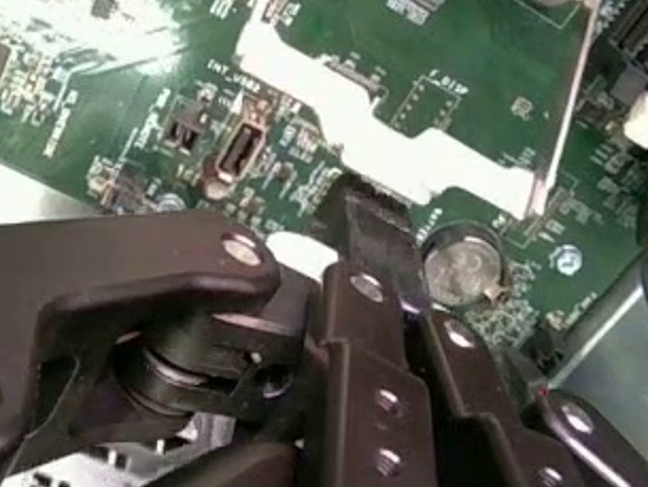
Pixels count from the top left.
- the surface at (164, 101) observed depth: 19.0cm
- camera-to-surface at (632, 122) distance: 18.1cm
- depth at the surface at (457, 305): 21.6cm
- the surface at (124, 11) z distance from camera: 18.0cm
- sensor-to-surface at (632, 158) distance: 20.4cm
